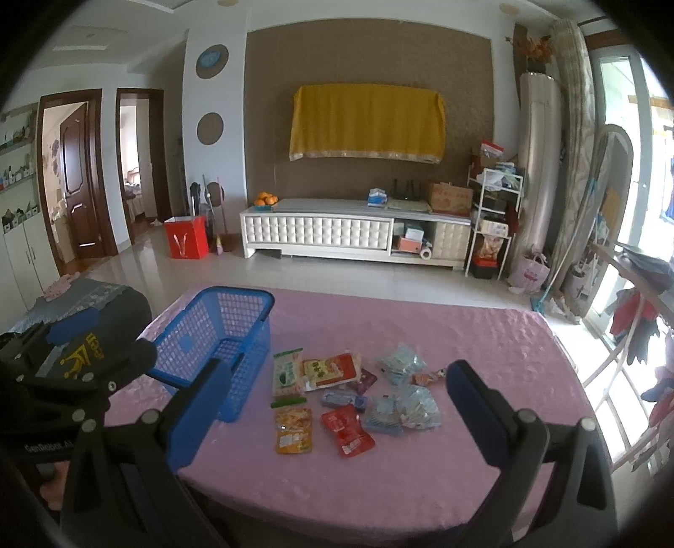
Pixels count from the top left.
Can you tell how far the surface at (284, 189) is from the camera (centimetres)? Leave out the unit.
205.2
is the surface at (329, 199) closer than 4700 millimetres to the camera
yes
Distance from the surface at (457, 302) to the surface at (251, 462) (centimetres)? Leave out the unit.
147.8
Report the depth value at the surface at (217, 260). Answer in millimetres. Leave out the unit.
1962
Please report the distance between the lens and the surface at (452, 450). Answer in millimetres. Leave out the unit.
327
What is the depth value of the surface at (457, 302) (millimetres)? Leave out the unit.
1488
